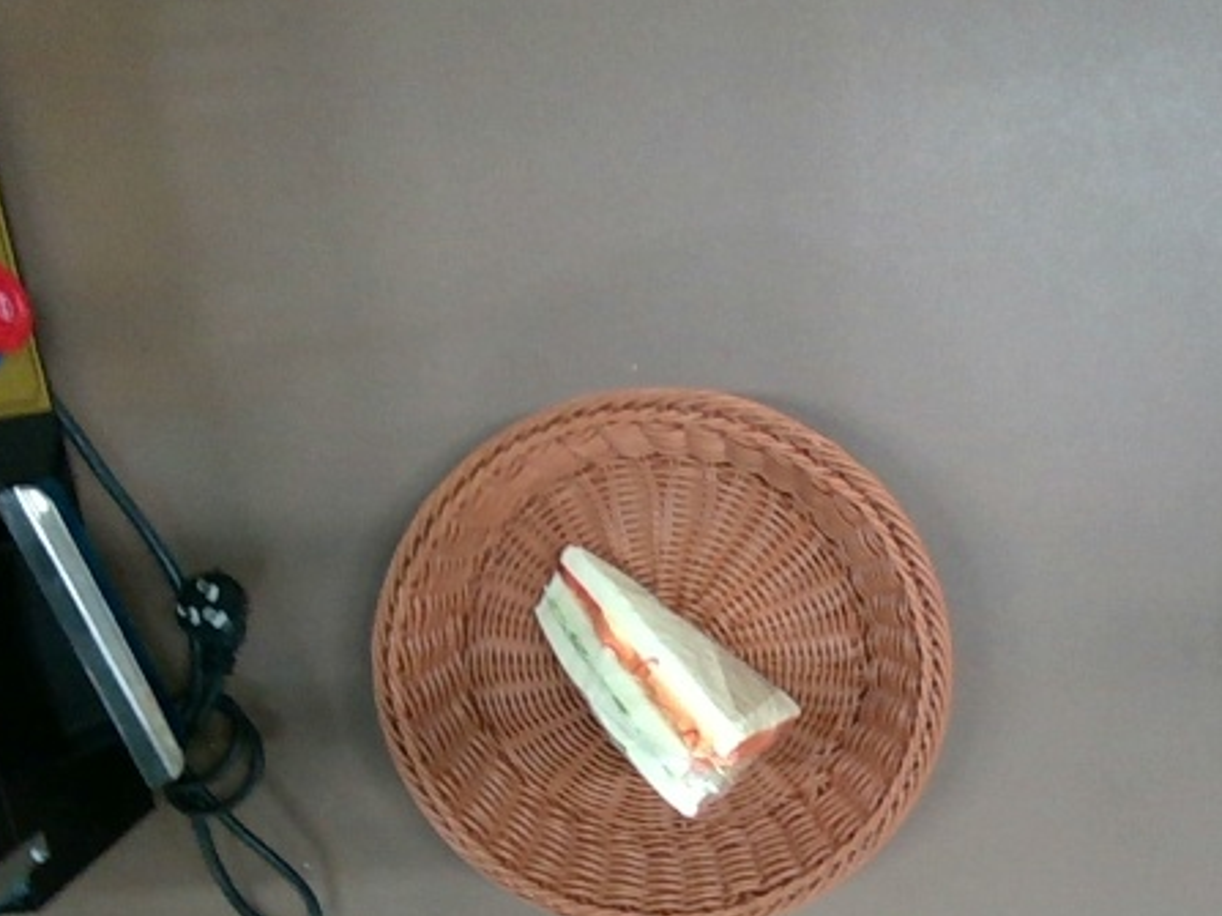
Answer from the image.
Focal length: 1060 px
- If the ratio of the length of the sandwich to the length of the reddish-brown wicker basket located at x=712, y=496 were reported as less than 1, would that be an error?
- no
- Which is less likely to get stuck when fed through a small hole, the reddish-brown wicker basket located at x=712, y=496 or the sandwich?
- the sandwich
